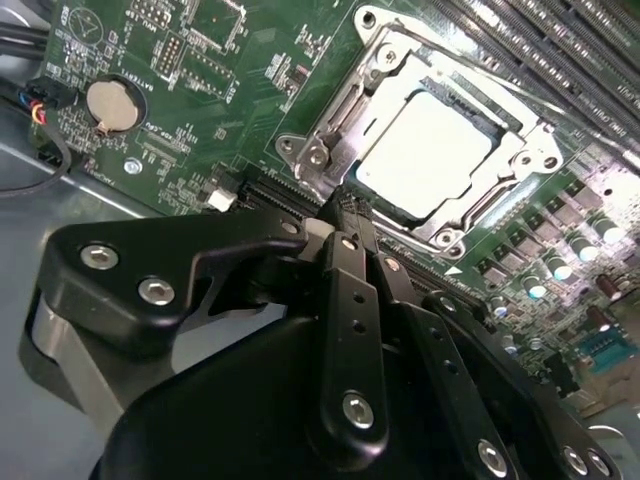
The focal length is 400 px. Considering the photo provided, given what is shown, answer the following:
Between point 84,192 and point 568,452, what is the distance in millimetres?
190

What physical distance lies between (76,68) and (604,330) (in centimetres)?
27.9

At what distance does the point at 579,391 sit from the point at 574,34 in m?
0.174

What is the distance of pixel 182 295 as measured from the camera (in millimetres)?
72

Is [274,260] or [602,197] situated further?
[602,197]

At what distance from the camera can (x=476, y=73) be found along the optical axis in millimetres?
144

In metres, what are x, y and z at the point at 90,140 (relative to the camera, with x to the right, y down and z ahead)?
(-0.098, -0.042, 0.169)

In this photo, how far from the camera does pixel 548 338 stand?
22.0 centimetres

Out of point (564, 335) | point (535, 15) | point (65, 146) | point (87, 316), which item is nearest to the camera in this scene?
point (87, 316)

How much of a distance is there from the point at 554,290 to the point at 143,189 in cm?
20.7

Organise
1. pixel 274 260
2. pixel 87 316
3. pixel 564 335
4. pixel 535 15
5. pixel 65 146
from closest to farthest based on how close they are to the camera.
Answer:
pixel 87 316 → pixel 274 260 → pixel 535 15 → pixel 65 146 → pixel 564 335

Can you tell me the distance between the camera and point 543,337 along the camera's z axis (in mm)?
220

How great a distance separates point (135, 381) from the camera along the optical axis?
65 millimetres

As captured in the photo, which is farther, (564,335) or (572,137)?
(564,335)

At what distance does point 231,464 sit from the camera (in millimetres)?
54

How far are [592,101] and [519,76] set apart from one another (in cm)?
3.1

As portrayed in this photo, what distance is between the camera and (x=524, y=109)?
0.151 metres

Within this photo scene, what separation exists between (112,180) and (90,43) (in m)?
0.057

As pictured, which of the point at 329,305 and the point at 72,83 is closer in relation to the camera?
the point at 329,305

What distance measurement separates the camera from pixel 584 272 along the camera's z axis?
0.634ft

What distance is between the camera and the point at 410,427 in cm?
7.2

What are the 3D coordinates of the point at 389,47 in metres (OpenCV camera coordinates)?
(0.025, -0.066, 0.136)

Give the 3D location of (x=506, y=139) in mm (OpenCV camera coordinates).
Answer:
(73, -38, 152)
